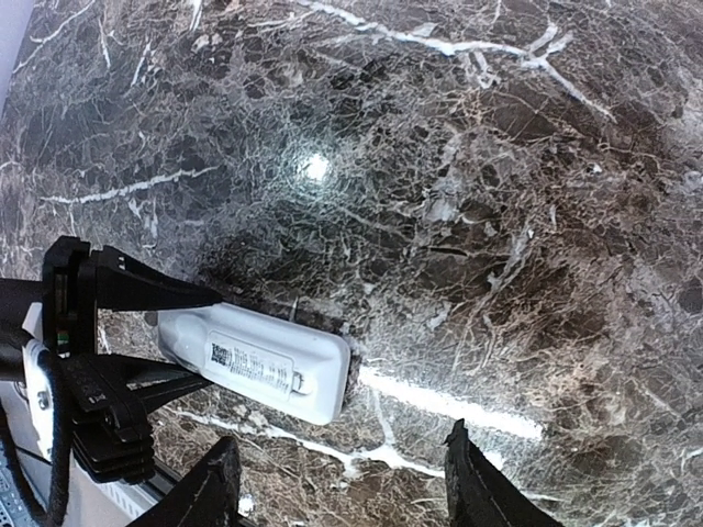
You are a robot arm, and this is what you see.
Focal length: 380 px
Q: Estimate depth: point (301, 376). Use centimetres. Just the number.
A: 18.0
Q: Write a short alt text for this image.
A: A robotic gripper holds a white plastic object with a printed label over a marble-patterned surface.
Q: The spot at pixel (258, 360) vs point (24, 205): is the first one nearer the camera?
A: yes
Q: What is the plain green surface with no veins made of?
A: It's actually brown with pale veins, like marble.
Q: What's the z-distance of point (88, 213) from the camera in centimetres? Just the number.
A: 28.0
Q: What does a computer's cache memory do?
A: It keeps frequently used data close to the processor so it can be reached faster.
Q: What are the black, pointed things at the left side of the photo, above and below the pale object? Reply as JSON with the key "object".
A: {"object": "gripper fingers"}
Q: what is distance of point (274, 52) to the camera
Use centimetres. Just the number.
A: 19.9
